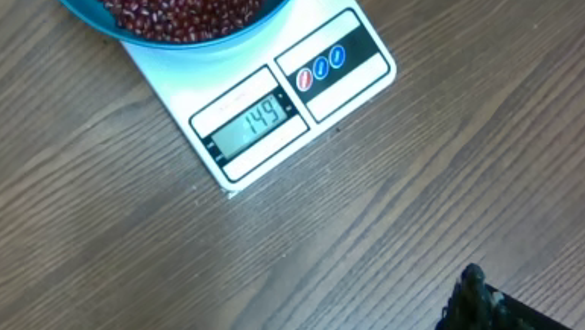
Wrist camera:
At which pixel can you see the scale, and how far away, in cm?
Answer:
<242, 66>, 34 cm
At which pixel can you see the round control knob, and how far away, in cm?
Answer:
not found
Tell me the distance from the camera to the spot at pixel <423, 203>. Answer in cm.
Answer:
38
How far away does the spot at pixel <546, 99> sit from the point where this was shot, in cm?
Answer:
40
